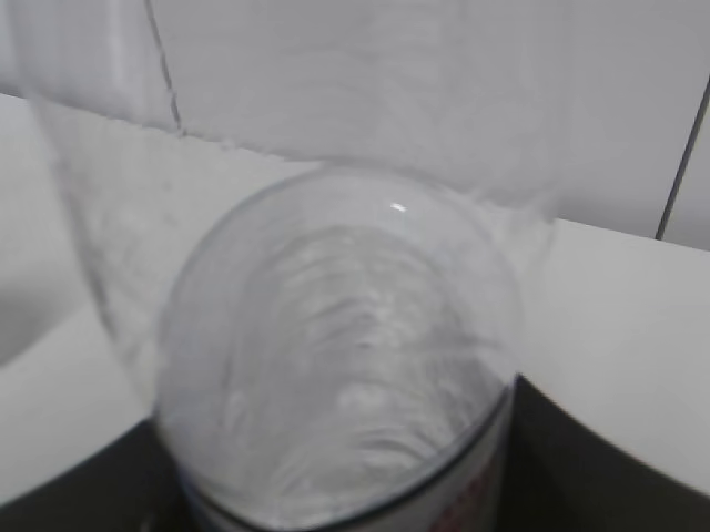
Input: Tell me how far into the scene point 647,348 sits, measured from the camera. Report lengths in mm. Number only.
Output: 274
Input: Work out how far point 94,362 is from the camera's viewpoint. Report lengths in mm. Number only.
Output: 295
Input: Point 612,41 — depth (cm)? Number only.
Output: 31
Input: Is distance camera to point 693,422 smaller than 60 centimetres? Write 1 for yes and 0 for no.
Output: 1
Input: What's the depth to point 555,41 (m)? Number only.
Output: 0.32
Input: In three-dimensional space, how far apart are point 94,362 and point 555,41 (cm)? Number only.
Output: 32
